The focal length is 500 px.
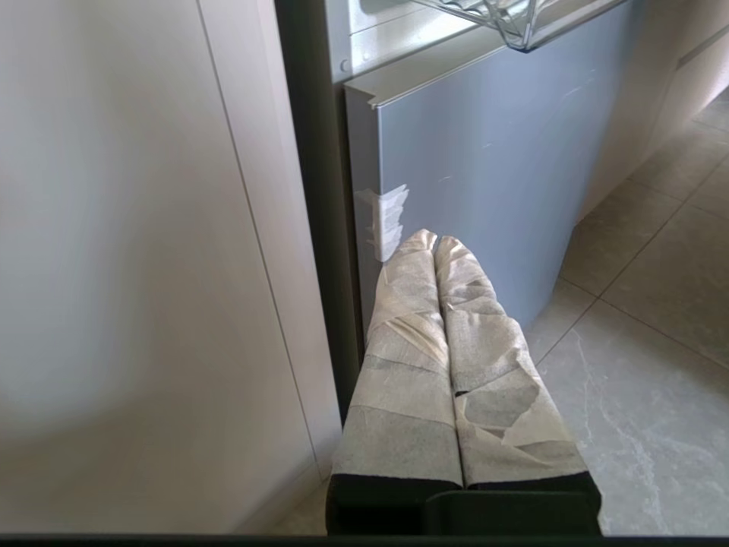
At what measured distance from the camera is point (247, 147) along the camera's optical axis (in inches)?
18.81

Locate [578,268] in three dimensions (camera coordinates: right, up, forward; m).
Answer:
(0.616, 0.015, 1.423)

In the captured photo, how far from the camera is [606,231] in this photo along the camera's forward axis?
1537 millimetres

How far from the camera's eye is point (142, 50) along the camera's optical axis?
36.8 centimetres

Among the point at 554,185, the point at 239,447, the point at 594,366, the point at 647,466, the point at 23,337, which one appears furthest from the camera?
the point at 594,366

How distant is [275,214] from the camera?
21.57 inches

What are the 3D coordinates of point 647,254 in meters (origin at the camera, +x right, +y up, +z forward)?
(0.843, 0.058, 1.459)

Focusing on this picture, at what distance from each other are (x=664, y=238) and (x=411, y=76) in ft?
4.38

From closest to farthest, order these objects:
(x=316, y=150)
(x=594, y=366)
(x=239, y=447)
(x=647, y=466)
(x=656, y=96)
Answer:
(x=316, y=150)
(x=239, y=447)
(x=647, y=466)
(x=594, y=366)
(x=656, y=96)

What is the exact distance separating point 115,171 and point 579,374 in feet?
3.60

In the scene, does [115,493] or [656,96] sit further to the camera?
[656,96]

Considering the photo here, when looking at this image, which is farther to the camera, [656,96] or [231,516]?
[656,96]

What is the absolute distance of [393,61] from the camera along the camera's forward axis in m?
0.52

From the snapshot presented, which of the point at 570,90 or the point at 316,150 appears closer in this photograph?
the point at 316,150

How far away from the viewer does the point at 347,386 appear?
35.06 inches

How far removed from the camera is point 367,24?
0.48m

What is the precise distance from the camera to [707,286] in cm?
136.0

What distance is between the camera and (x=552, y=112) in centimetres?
72.3

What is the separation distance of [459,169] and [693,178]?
1553mm

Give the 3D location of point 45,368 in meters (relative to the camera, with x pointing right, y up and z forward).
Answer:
(-0.273, -0.082, 0.442)

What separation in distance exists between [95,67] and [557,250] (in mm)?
969

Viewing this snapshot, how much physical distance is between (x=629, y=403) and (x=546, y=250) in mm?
417

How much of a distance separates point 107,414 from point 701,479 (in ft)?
3.56
